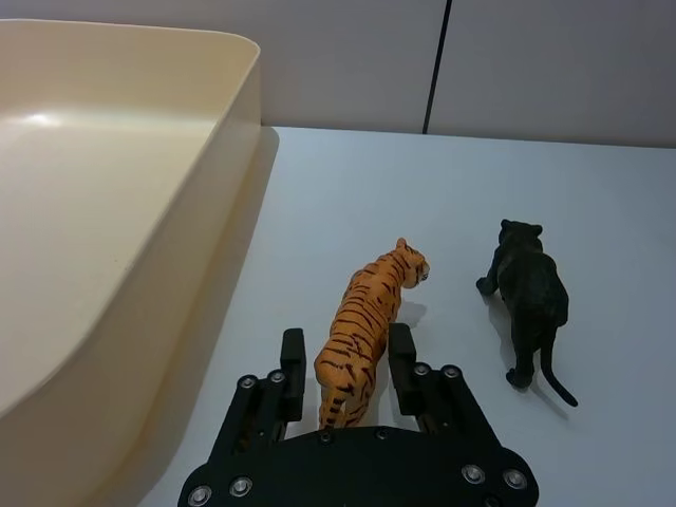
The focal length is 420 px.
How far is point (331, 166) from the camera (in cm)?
35.0
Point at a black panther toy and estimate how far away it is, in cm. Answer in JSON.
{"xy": [529, 292], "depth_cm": 18.5}
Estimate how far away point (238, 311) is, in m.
0.242
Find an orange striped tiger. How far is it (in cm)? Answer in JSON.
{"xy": [364, 316], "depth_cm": 16.9}
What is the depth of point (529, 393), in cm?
21.1
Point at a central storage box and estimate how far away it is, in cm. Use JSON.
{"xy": [160, 190], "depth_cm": 31.8}
